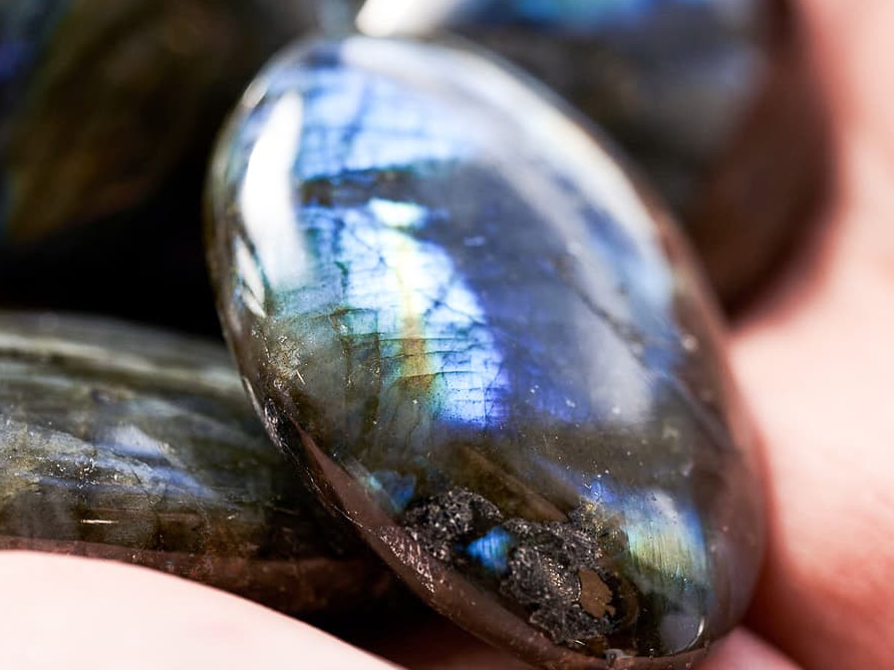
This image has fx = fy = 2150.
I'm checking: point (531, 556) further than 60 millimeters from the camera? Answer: yes
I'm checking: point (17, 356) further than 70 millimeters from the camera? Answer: yes
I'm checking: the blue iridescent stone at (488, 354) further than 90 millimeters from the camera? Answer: yes
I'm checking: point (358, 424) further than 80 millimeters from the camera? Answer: yes
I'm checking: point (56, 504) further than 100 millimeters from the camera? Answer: yes
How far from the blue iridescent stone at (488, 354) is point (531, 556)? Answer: 1.3 centimeters
